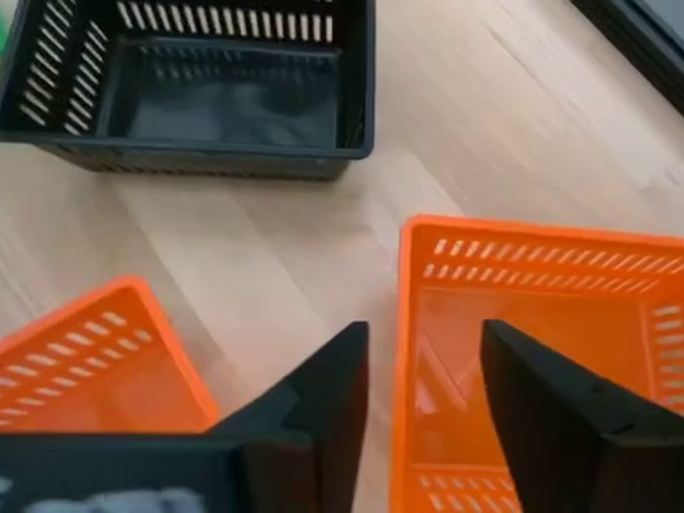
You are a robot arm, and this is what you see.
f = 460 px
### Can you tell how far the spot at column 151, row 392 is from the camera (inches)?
About 8.1 inches.

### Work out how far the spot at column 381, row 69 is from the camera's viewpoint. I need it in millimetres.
About 260 millimetres.

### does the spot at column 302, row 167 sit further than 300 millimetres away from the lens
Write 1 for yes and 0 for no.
0

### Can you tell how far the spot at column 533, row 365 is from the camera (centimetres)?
About 7.8 centimetres.

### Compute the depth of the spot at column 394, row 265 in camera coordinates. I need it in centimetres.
About 22.7 centimetres.

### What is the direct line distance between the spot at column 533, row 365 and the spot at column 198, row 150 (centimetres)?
About 15.4 centimetres.

